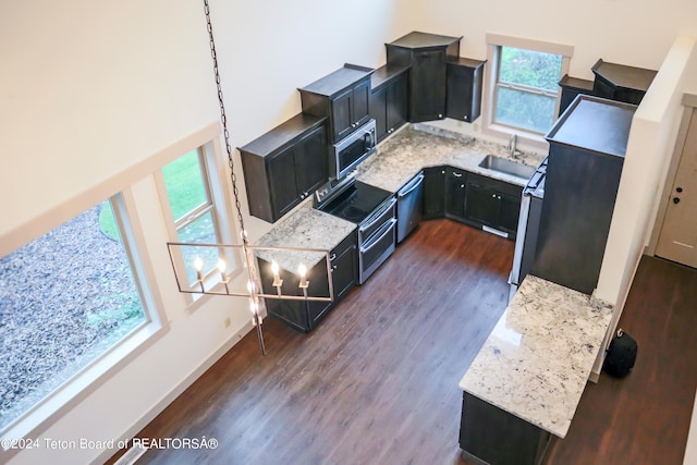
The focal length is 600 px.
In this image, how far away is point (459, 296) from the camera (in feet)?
26.1

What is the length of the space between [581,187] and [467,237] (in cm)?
335

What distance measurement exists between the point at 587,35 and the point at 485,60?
4.91ft

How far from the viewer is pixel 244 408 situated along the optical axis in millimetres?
6637

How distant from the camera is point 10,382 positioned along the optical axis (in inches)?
208

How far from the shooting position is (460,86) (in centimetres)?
888

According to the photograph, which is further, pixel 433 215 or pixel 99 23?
pixel 433 215

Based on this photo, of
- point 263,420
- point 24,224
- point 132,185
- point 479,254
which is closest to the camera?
point 24,224

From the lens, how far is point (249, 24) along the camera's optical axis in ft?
20.5

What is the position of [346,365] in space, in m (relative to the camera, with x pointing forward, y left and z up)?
(7.09, 0.02, -1.58)

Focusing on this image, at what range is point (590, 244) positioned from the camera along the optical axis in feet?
19.7

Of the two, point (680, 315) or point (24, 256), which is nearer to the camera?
point (24, 256)

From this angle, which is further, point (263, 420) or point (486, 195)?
point (486, 195)

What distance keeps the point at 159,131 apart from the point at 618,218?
4.40m

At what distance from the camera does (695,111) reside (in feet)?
24.1

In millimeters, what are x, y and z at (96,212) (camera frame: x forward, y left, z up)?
(5488, 2317, 180)

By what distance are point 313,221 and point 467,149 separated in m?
2.99

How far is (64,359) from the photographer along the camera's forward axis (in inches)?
223

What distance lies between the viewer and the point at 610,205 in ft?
18.6

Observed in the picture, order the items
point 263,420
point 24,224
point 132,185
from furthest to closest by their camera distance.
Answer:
point 263,420, point 132,185, point 24,224

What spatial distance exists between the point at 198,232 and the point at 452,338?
3301 millimetres

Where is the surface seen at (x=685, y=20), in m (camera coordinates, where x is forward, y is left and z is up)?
(6.97, -3.94, 2.48)

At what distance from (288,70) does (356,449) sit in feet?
14.0
